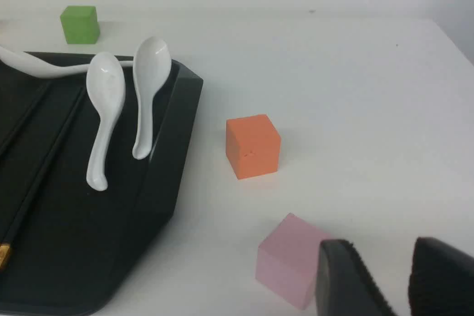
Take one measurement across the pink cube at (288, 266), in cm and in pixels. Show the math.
Physical span: about 4.7 cm
Endpoints: (274, 292), (311, 225)
Apparent span = sqrt((311 - 274)^2 + (292 - 225)^2) = 77 px
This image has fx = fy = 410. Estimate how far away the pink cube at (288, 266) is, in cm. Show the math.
Depth = focal length * physical span / apparent span = 410 * 4.7 / 77 = 25.0 cm
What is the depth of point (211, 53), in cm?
49.6
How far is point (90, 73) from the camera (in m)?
0.366
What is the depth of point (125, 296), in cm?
25.6
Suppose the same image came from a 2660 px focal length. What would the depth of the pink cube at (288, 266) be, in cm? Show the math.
Depth = focal length * physical span / apparent span = 2660 * 4.7 / 77 = 162.4 cm
